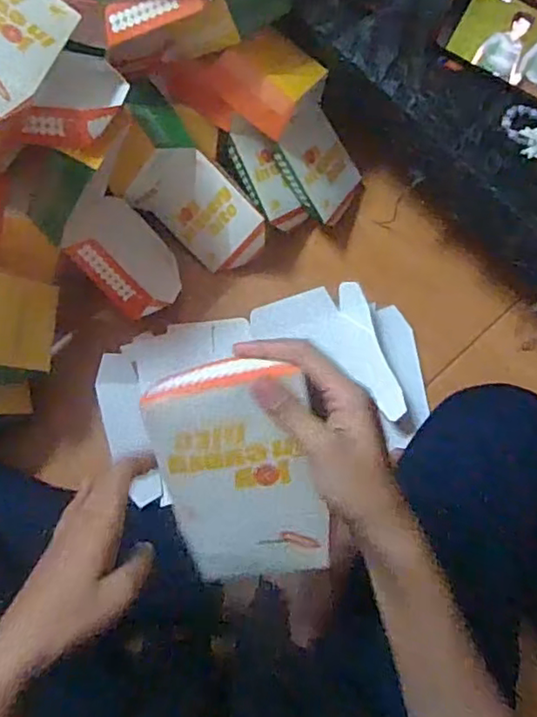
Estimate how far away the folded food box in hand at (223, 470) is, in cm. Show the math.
Opposite edges: (217, 360), (255, 577)
Actual size ≈ 15.1 cm
Size in the image = sqrt((255 - 217)^2 + (577 - 360)^2) = 220 px
Focal length ≈ 610 px
Depth = focal length * actual size / size in the image = 610 * 15.1 / 220 = 41.9 cm
